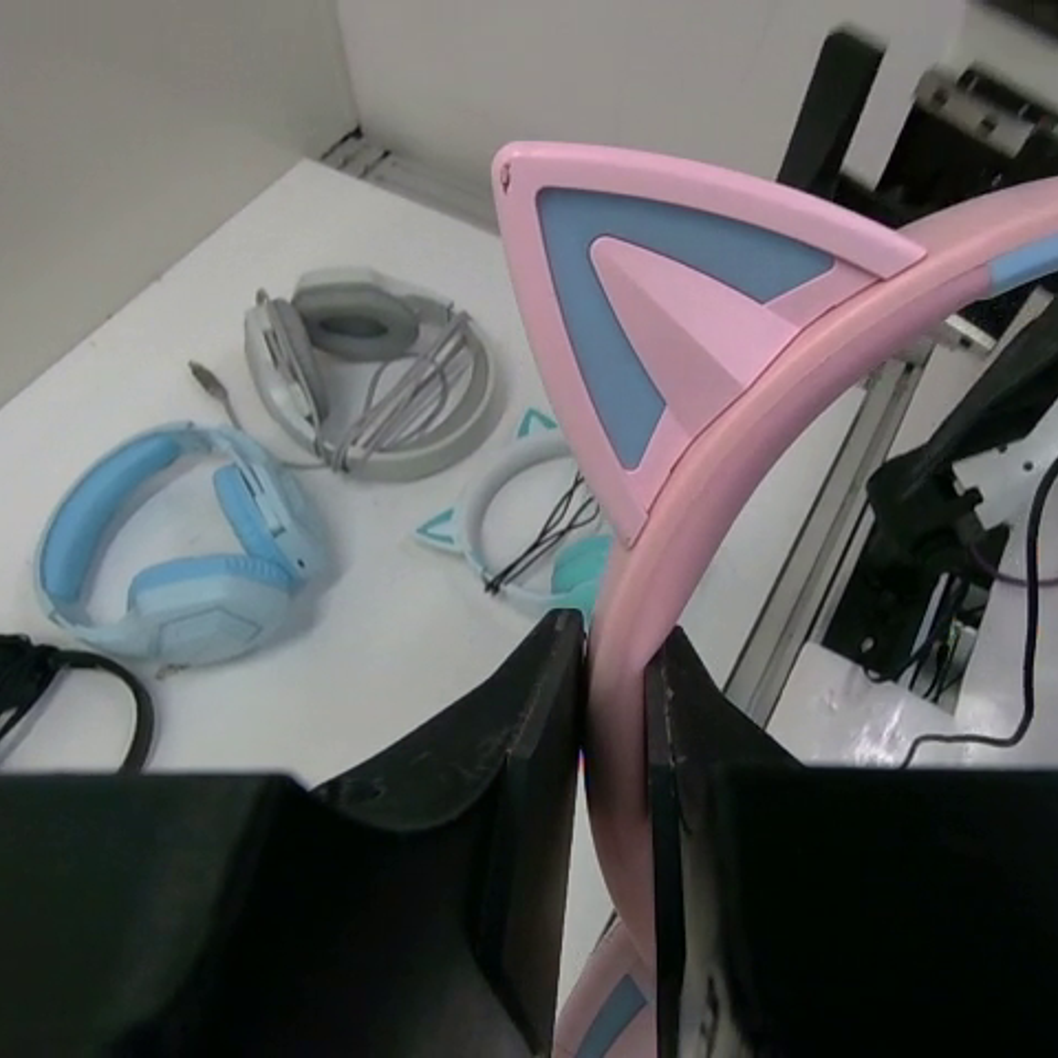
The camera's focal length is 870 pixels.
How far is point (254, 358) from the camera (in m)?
0.726
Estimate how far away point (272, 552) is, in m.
0.642
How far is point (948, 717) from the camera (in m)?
0.688
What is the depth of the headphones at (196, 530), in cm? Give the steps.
Real size ≈ 18.4 cm
Edge pixels: (103, 649), (261, 448)
Size in pixels = √((261 - 103)² + (649 - 448)²) = 256 px
Depth = focal length · real size / size in pixels = 870 · 18.4 / 256 = 62.5 cm
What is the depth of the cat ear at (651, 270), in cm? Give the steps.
Real size ≈ 4.0 cm
Edge pixels: (527, 143), (756, 378)
Size in pixels = √((756 - 527)² + (378 - 143)²) = 328 px
Depth = focal length · real size / size in pixels = 870 · 4.0 / 328 = 10.6 cm
